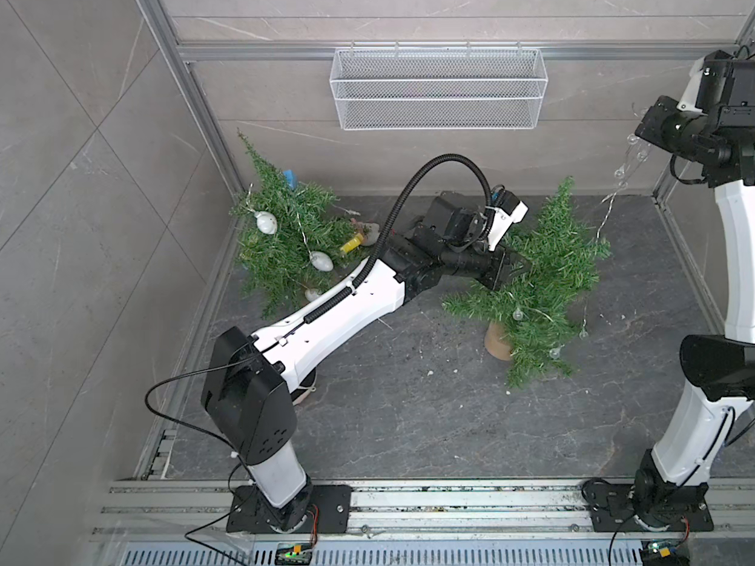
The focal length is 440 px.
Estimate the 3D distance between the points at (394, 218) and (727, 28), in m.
0.859
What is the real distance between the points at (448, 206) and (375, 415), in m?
0.492
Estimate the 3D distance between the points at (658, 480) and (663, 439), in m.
0.061
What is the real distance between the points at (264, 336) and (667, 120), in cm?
61.2
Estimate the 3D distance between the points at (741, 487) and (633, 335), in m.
0.313
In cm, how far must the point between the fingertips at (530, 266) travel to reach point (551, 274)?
4.1
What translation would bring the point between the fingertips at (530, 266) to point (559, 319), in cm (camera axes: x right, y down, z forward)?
3.8, 8.1, -4.1
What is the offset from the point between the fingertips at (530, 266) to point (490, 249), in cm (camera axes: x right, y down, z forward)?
-7.5, -3.1, -6.5
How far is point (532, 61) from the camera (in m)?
0.938
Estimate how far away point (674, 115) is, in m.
0.633
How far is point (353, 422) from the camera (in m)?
0.849
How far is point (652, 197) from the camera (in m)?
1.262
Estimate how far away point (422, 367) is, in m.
0.918
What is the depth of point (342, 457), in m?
0.810
